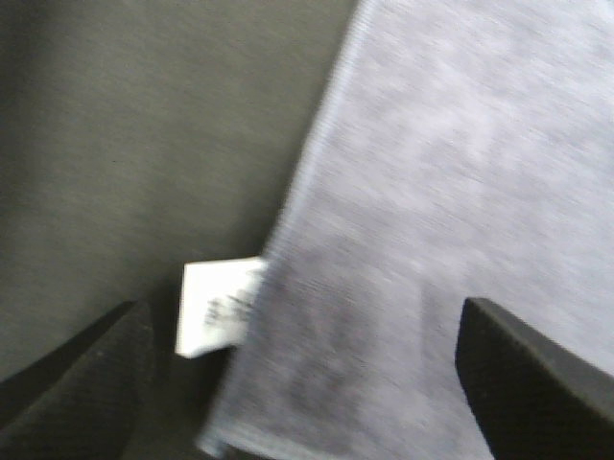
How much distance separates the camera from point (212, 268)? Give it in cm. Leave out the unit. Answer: 15
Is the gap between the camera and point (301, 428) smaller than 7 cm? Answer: no
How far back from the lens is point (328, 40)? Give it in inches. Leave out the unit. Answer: 7
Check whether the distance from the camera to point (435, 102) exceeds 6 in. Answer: yes
